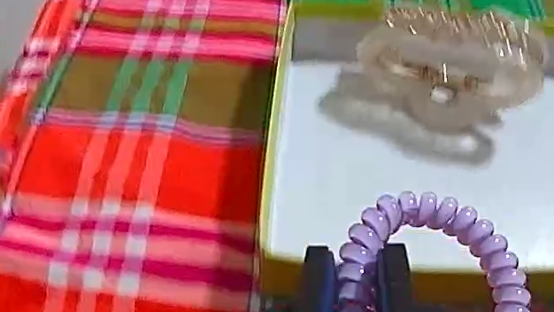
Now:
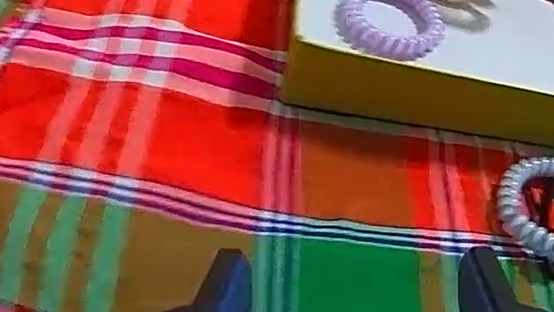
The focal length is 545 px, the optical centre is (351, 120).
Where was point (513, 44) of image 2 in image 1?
[524, 173]
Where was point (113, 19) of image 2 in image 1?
[84, 205]
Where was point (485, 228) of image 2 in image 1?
out of view
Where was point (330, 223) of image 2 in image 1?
out of view
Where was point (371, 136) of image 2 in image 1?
out of view
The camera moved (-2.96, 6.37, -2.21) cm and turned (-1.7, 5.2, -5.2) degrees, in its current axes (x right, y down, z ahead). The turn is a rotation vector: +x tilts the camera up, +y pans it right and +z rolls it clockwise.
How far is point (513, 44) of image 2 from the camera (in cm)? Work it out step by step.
Match in image 1: (524, 173)
Lens distortion: too large to triangulate
Estimated depth ≈ 28.1 cm
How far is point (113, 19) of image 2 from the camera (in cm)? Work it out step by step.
Match in image 1: (84, 205)
Lens distortion: too large to triangulate
Estimated depth ≈ 22.1 cm
